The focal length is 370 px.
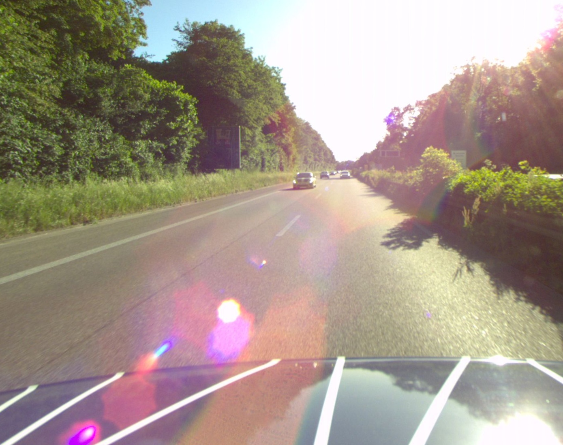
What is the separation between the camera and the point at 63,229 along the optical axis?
1216 cm

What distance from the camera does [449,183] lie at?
10344 millimetres

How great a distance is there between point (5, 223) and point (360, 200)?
14052 millimetres

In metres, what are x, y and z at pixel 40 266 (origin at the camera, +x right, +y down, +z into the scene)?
(-4.47, 0.75, 8.12)

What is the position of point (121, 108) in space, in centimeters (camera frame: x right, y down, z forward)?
(-869, -652, 2172)

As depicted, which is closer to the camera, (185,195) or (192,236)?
(192,236)

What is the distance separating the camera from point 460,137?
6982cm

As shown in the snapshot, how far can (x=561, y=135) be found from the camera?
27624 millimetres

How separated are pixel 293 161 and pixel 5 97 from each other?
65573 mm

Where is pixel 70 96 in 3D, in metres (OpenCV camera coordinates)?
(-9.68, -6.04, 18.59)

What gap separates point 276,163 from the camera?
64405 mm

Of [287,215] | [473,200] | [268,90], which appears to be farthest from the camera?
[268,90]

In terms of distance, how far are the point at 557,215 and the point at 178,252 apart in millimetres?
7189

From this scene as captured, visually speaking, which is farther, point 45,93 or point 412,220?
point 45,93

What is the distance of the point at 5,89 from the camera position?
15.1 m

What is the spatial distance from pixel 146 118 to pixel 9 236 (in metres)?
14.5

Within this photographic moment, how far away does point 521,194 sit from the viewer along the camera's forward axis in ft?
21.2

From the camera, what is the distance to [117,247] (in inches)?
378

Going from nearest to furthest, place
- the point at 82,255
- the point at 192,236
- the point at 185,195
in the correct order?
1. the point at 82,255
2. the point at 192,236
3. the point at 185,195

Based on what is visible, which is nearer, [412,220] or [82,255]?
[82,255]

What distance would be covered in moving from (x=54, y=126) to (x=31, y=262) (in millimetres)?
10475

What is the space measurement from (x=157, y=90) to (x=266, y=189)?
12922mm

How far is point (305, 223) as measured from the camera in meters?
11.7
